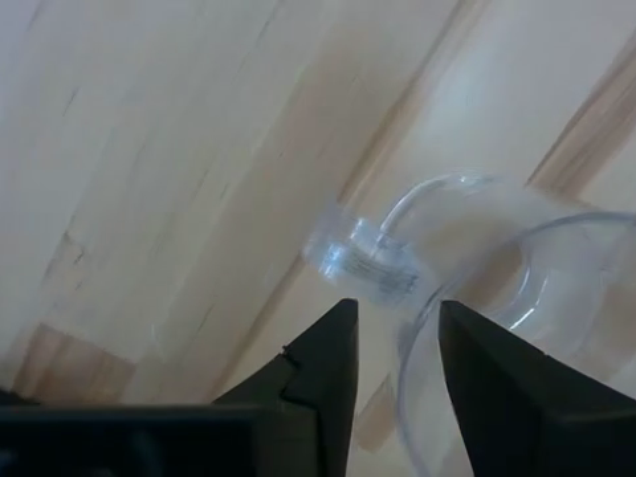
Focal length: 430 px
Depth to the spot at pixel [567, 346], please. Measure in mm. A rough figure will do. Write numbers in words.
one hundred sixty-nine millimetres
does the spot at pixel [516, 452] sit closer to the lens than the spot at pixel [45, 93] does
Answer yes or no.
yes
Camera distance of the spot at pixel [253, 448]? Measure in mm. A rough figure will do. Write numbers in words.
thirty-six millimetres
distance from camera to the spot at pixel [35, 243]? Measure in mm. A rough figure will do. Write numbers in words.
one hundred sixty-five millimetres
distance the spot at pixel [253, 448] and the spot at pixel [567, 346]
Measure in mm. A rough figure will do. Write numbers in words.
one hundred seventy-five millimetres
